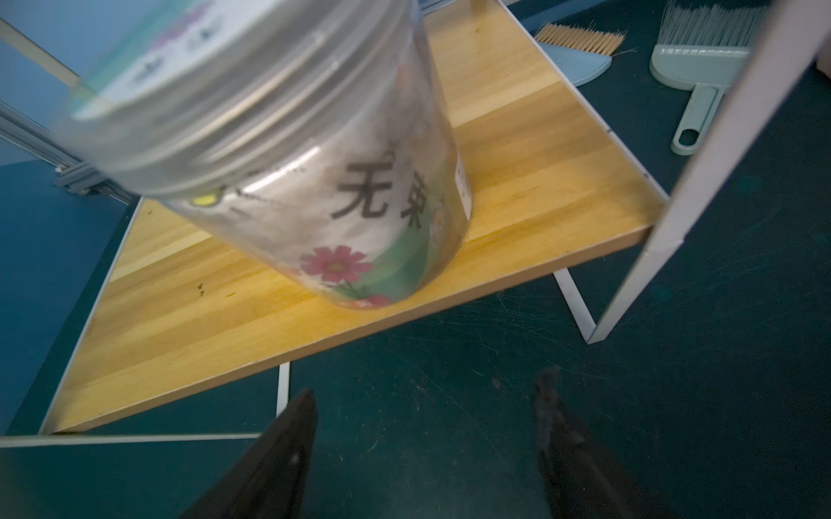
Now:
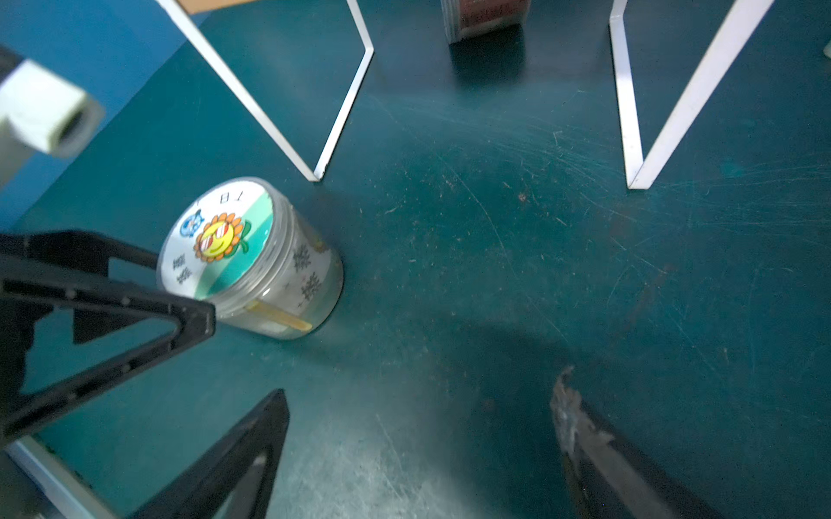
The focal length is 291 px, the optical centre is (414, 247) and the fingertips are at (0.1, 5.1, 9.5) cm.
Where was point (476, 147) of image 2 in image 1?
[432, 333]
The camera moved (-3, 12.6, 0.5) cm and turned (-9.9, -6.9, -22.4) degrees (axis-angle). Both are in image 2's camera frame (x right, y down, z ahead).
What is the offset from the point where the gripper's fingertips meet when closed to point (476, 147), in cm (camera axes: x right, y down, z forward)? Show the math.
Same point in image 1: (432, 333)
Lens distortion: small, but non-square pixels can throw off triangulation
Estimated depth ~ 28.0 cm
Right of the camera ~ 5.9 cm
Down from the camera ~ -8.9 cm
From the fingertips = (right, down, depth) - fingertips = (5.9, -8.9, 28.0) - (0.1, 5.1, 9.5) = (5.8, -14.0, 18.5) cm
If I closed now, would that point be between the fingertips? no
